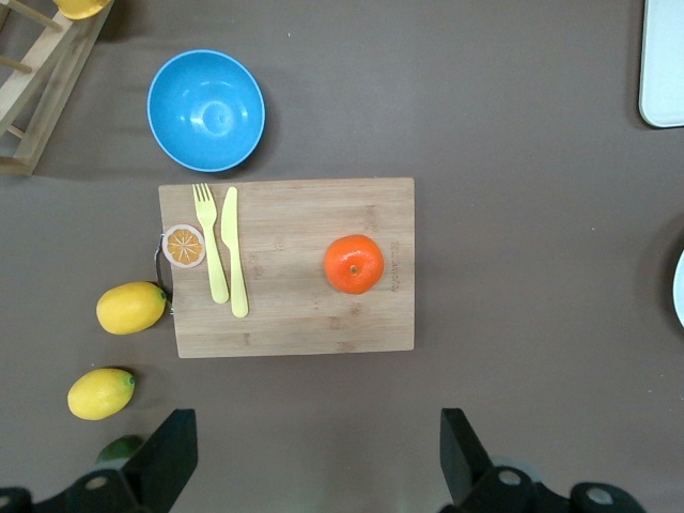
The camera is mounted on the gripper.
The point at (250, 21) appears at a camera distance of 50.8 cm.
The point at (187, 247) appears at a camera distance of 53.8 cm.
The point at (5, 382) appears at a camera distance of 58.2 cm.
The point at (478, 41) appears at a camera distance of 51.9 cm.
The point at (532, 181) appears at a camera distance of 55.5 cm.
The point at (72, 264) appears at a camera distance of 55.5 cm.
